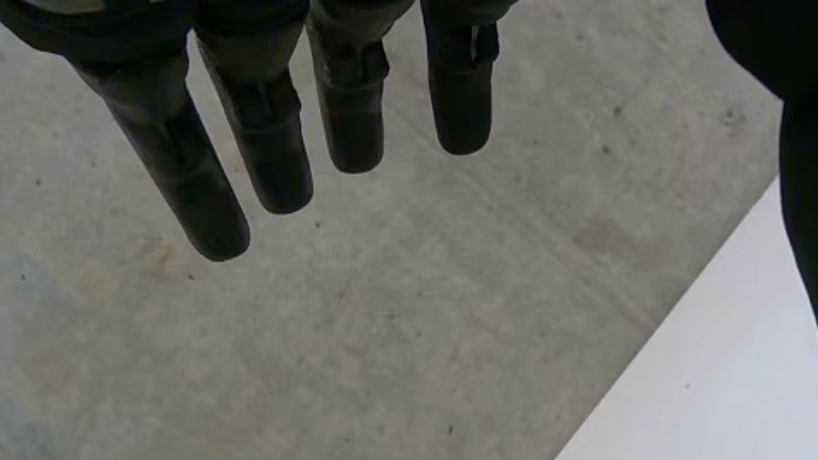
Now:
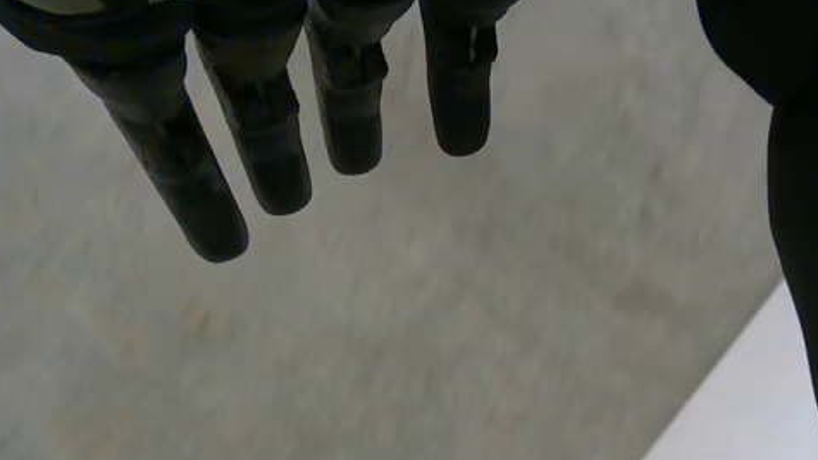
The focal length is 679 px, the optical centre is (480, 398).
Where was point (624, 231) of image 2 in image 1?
[586, 169]
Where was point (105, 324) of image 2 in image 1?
[62, 262]
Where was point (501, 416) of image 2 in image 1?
[464, 354]
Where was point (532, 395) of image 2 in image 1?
[495, 333]
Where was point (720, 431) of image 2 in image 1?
[676, 365]
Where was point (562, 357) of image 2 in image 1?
[524, 296]
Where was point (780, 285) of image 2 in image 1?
[740, 224]
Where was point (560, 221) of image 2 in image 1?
[522, 158]
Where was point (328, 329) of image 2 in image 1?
[289, 267]
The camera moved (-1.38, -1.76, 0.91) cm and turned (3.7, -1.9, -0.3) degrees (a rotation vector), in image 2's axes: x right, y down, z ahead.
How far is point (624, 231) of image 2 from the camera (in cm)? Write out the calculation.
Match in image 1: (586, 169)
Lens distortion: small
Corrected for the turn = (586, 169) rotated by (-3.7, 1.9, 0.3) degrees = (608, 216)
Parallax in x = 608 - 624 = -16 px
Pixels from centre = 608 - 480 = 128 px
Depth = (focal length * move right - pixels from centre * move ahead) / parallax = (679 * (-1.38) - 128 * 0.91) / (-16) = (-937.02 - 116.48) / (-16) = -1053.5 / (-16) = 65.8 cm
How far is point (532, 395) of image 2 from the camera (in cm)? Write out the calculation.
Match in image 1: (495, 333)
Lens distortion: small
Corrected for the turn = (495, 333) rotated by (-3.7, 1.9, 0.3) degrees = (518, 377)
Parallax in y = 377 - 395 = -18 px
Pixels from centre = 377 - 398 = -21 px
Depth = (focal length * move down - pixels from centre * move ahead) / parallax = (679 * (-1.76) - (-21) * 0.91) / (-18) = (-1195.04 - (-19.11)) / (-18) = -1175.93 / (-18) = 65.3 cm
